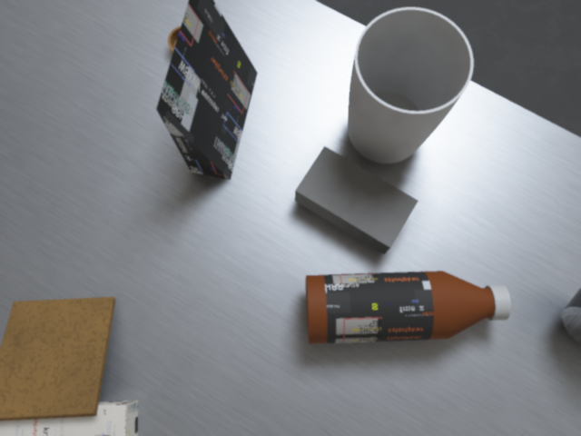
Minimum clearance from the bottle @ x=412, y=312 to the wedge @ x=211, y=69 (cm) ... 12.5 centimetres
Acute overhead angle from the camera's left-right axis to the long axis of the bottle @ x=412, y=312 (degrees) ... 2°
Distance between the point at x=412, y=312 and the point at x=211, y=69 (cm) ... 26.5 centimetres
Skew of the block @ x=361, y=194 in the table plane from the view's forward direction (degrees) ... 57°
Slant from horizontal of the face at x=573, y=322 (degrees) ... 90°
